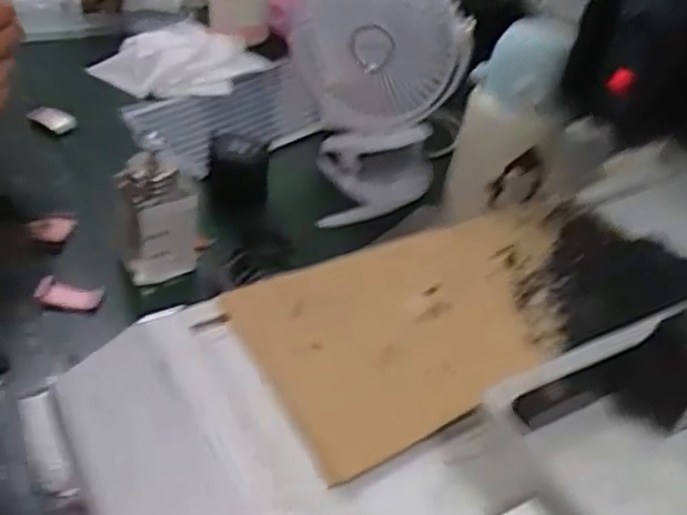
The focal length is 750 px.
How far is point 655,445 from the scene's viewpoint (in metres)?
0.285

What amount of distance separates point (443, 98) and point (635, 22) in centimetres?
18.8

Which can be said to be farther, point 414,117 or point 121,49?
point 121,49

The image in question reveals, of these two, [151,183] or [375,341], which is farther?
[151,183]

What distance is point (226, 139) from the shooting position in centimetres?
65.8

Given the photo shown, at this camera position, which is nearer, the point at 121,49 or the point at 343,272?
the point at 343,272

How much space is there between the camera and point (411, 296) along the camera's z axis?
0.383m

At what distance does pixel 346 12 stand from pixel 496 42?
177 millimetres

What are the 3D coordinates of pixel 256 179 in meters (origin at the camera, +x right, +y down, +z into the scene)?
(-0.080, -0.072, 0.686)

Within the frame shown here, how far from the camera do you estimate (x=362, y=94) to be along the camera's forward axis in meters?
0.702

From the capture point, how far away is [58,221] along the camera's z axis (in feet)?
2.028

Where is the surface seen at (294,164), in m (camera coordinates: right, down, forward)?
(-0.051, -0.096, 0.771)

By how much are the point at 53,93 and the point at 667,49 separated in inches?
25.29

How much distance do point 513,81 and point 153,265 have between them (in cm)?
31.6

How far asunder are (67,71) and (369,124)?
381mm

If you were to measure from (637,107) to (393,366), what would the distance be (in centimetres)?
32.7

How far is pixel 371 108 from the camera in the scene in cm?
71.5

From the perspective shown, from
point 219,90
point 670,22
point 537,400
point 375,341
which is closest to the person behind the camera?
point 537,400

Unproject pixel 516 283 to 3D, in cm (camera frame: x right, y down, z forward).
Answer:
(9.1, 1.4, 40.4)

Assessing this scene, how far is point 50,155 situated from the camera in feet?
2.356

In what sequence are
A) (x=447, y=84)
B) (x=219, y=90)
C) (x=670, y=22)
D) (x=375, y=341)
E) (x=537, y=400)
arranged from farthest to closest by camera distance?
(x=219, y=90) → (x=447, y=84) → (x=670, y=22) → (x=375, y=341) → (x=537, y=400)

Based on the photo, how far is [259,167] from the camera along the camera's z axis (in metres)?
0.677

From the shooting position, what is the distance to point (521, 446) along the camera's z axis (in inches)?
11.09
